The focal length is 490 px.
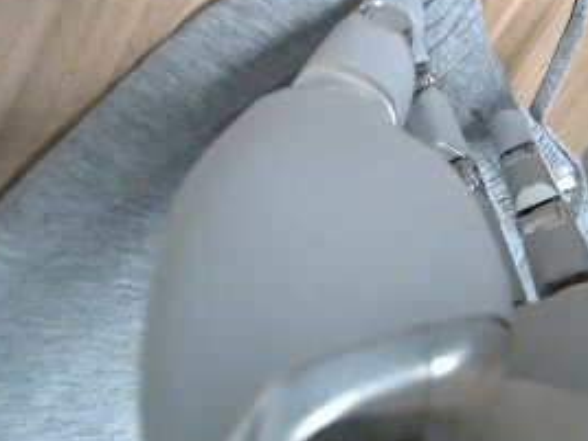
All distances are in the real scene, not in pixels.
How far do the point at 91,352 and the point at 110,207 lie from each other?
0.135 feet

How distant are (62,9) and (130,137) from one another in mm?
28

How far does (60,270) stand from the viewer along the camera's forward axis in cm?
13.7

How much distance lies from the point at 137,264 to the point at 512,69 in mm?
167

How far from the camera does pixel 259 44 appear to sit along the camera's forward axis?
125mm

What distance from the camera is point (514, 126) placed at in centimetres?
14.2

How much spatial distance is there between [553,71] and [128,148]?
0.197m

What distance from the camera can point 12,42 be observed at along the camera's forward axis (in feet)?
0.391

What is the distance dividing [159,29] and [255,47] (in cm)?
2.3

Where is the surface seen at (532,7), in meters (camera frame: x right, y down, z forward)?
(0.102, -0.086, 0.188)

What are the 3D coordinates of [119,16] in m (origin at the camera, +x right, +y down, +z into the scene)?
(-0.038, -0.044, 0.124)

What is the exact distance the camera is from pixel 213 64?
12.5cm

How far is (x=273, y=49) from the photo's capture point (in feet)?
0.417

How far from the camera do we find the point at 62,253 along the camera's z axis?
135 millimetres

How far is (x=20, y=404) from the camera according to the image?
154 millimetres

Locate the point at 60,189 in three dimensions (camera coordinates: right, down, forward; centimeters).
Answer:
(-4.9, -0.7, 12.8)

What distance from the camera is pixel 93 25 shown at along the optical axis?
123 mm
